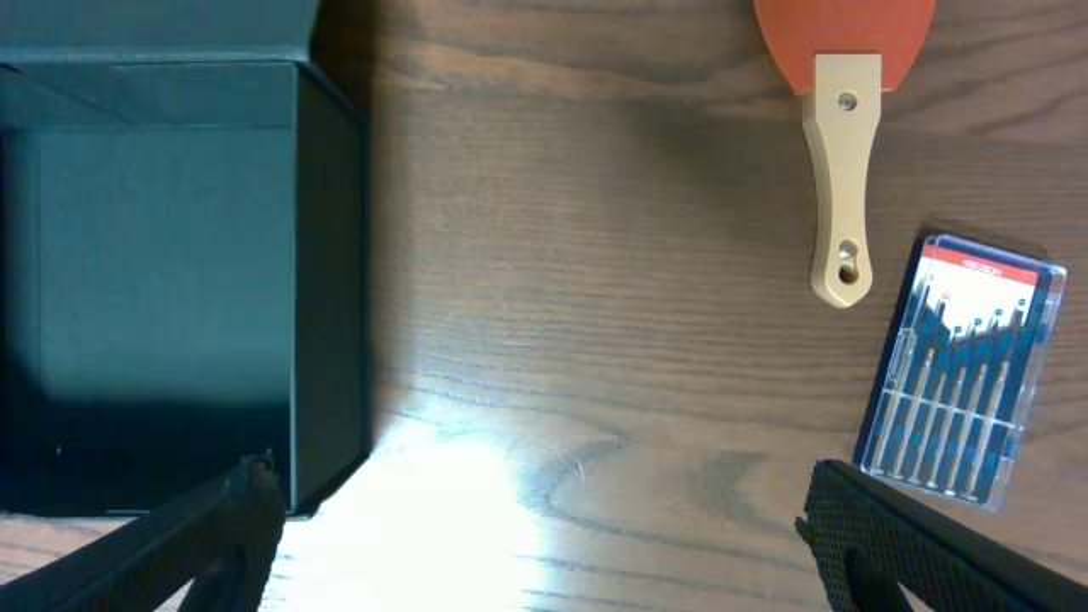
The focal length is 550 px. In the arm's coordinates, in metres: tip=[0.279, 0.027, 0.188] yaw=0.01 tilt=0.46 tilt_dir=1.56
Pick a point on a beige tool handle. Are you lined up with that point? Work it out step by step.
Beige tool handle: at (844, 101)
Spot straight below the gripper: (536, 379)
Offset right in the image: about 0.155 m
Offset up in the image: about 0.143 m
Image right, in the arm's axes = (cos(yaw), sin(yaw)) = (cos(0.01), sin(0.01)) = (1.000, 0.010)
Image up, in the arm's axes = (-sin(yaw), cos(yaw)) = (-0.010, 1.000)
Move = offset right * image right + offset up * image up = 0.155 * (1.000, 0.010) + 0.143 * (-0.010, 1.000) = (0.154, 0.145) m
Target = tip + move = (0.279, 0.027) + (0.154, 0.145) = (0.433, 0.172) m
Distance to move = sqrt(0.154^2 + 0.145^2) = 0.212 m
Lined up (within 0.02 m)? 0.212 >= 0.02, so no
